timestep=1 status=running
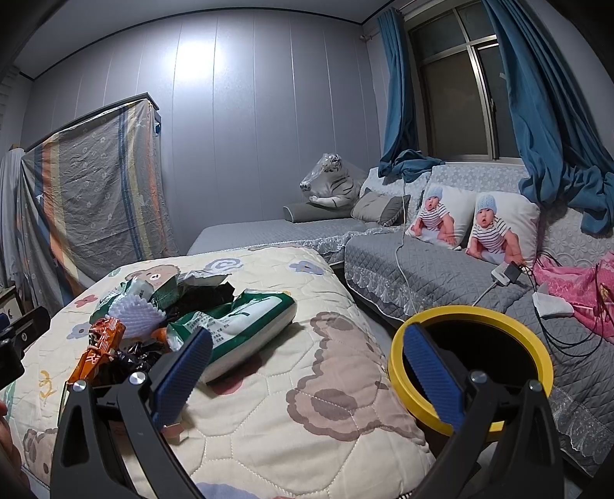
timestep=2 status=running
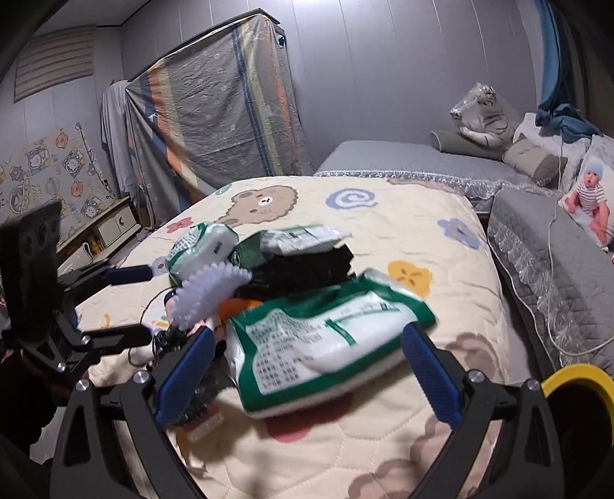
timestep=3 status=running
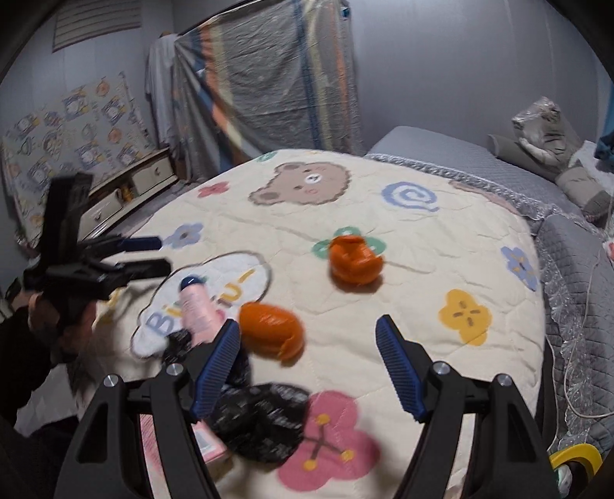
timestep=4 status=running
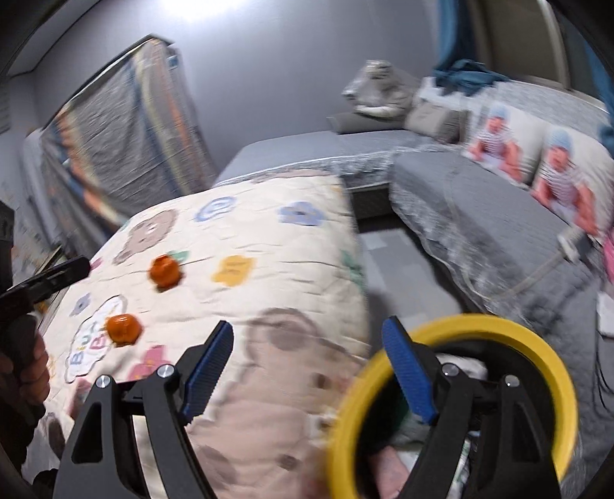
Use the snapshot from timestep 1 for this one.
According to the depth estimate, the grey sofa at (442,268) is 0.81 meters from the camera.
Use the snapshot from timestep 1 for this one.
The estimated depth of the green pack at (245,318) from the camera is 0.26 meters.
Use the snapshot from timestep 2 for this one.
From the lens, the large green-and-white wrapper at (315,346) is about 0.15 meters away.
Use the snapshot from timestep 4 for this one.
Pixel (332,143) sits 1.38 meters from the camera.
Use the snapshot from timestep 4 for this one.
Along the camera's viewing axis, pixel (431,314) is 0.80 meters out.
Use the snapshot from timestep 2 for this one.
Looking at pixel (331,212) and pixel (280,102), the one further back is pixel (280,102).
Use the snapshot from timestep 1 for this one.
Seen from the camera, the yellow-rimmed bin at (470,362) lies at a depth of 0.33 meters.
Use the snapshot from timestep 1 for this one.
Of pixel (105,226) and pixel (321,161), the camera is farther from pixel (321,161).
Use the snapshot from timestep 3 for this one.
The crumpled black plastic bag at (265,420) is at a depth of 0.13 meters.
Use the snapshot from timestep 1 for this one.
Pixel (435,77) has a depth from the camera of 1.58 meters.
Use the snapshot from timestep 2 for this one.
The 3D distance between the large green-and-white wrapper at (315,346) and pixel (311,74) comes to 2.11 meters.
